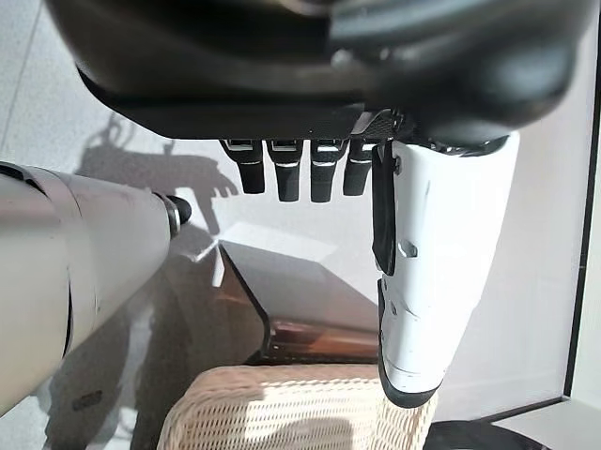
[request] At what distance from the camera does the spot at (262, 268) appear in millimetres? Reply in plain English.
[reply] From where the picture was taken, the spot at (262, 268) is about 579 mm away.
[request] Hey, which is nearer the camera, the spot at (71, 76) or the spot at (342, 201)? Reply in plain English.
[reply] From the camera's viewpoint, the closer of the spot at (71, 76) and the spot at (342, 201) is the spot at (71, 76).
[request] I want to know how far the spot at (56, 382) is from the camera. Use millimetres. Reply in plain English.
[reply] The spot at (56, 382) sits 573 mm from the camera.
